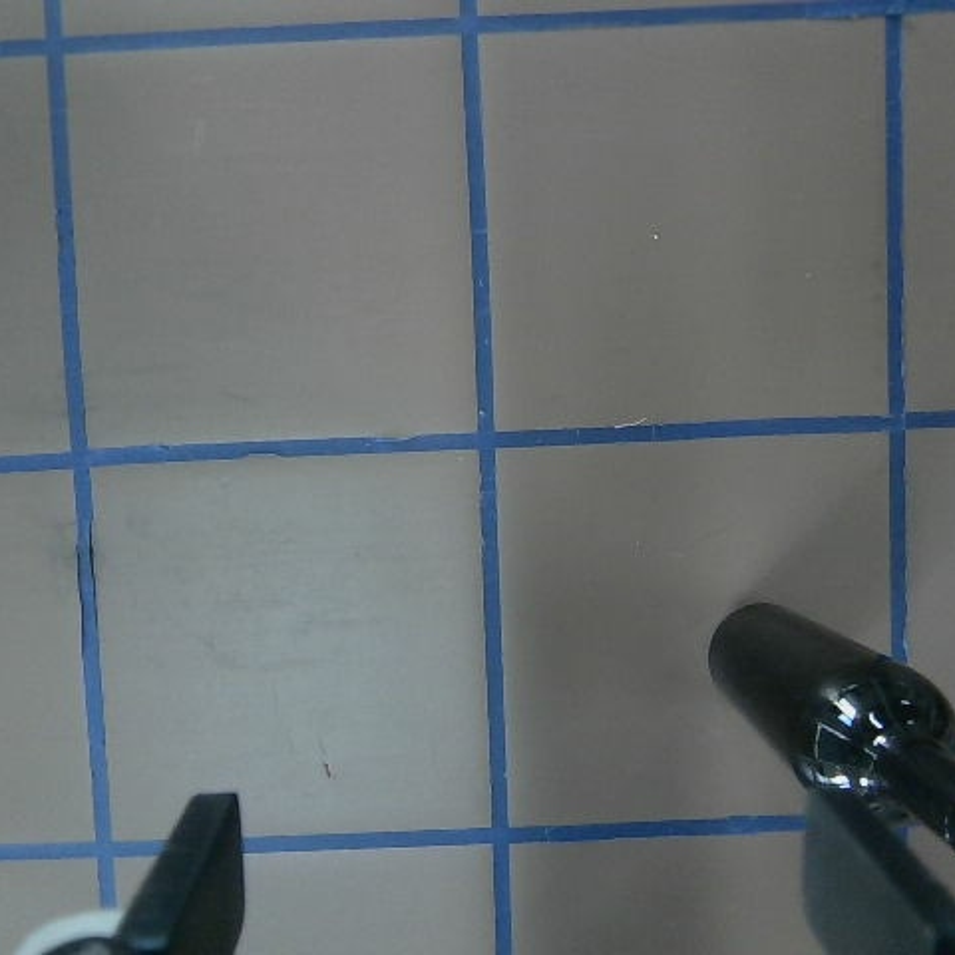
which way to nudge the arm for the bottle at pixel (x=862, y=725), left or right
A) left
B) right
B
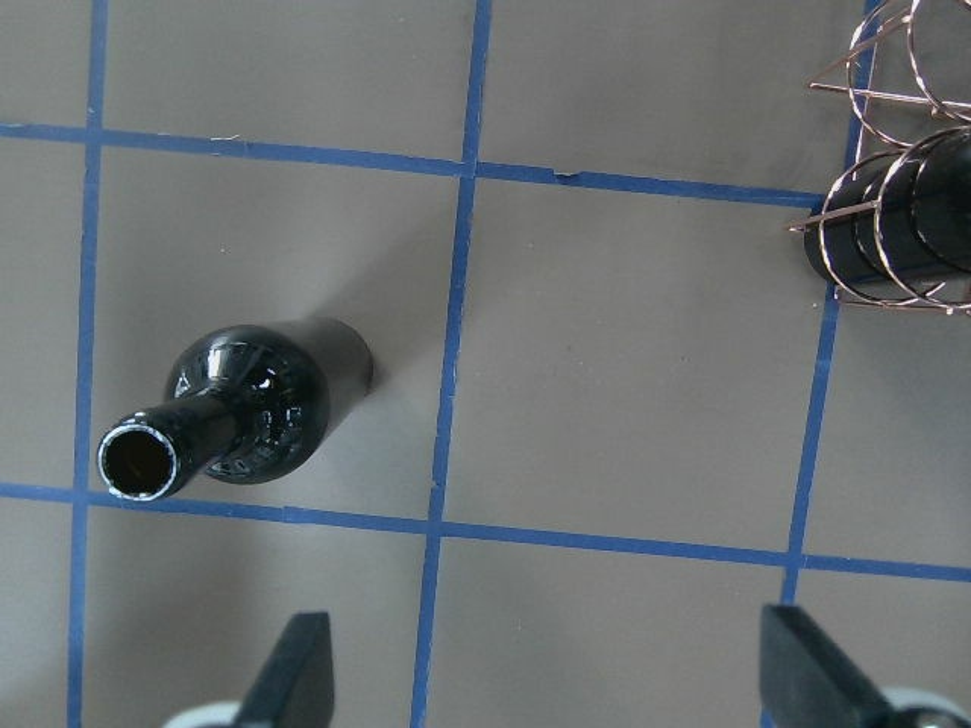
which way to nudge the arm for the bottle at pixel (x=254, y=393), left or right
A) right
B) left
B
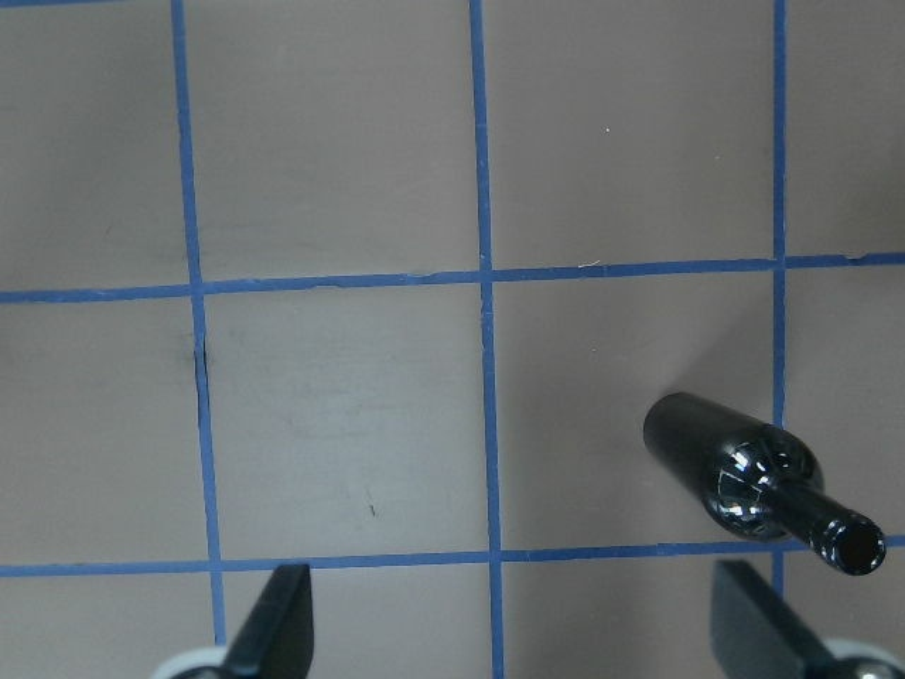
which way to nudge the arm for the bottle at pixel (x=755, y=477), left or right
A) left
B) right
B
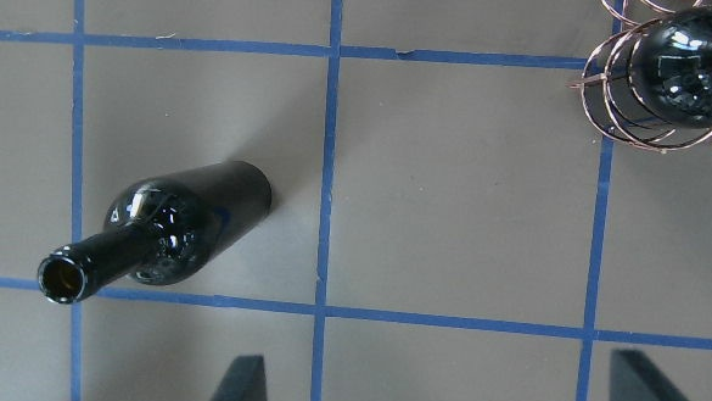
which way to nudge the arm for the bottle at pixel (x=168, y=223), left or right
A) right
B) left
B
